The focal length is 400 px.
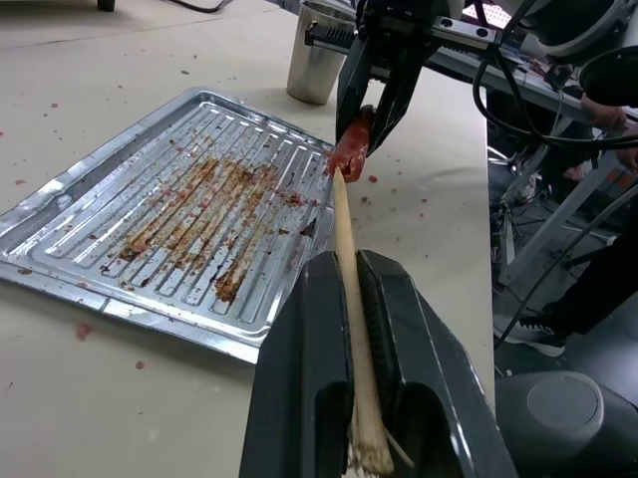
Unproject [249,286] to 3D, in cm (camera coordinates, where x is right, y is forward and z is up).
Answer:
(-3.0, 19.2, -2.2)

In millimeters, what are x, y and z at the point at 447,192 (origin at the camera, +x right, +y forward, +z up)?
(119, 344, 42)

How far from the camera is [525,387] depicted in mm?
365

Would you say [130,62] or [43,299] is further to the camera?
[130,62]

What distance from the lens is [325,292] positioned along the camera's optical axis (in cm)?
7.6

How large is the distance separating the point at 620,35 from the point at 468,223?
0.545 feet

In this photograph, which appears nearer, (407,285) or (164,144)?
(407,285)

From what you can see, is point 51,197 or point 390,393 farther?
point 51,197

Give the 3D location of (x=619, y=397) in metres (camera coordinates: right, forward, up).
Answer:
(0.270, 0.336, -0.138)

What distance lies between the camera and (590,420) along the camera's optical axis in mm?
315

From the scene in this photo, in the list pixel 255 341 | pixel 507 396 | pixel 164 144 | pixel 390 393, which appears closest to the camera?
pixel 390 393

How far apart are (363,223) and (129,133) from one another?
0.160 metres

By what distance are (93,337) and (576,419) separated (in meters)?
0.367

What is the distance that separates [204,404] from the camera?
0.471 ft

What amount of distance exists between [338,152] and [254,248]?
0.069 metres

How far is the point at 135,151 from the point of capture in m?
0.246

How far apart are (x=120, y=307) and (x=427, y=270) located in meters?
0.175

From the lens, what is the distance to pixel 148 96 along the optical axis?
327mm

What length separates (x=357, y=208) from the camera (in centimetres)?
27.8

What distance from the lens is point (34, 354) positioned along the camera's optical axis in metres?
0.140

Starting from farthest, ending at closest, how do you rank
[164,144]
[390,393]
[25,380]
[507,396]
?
[507,396] > [164,144] > [25,380] > [390,393]

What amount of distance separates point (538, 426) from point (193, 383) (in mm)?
323

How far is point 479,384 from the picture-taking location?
6.3cm
